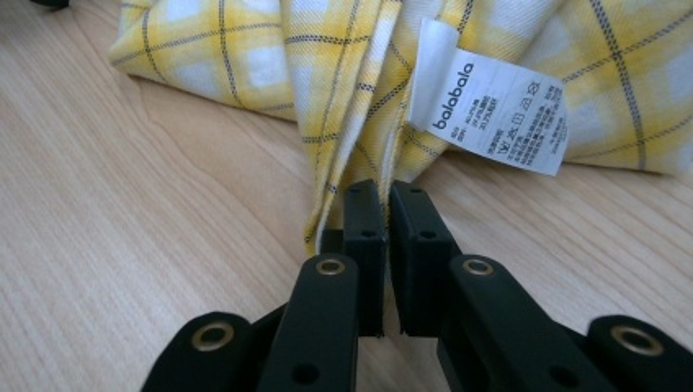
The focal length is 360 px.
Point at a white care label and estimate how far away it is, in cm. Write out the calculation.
Location: (492, 102)
Edge pixels: (465, 149), (506, 63)
Size in pixels = √((506 - 465)² + (149 - 63)²) = 95 px
Actual size ≈ 2.9 cm
Distance = focal length × actual size / size in pixels = 360 × 2.9 / 95 = 11.0 cm
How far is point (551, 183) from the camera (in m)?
0.121
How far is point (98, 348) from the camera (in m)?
0.100
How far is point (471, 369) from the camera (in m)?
0.066
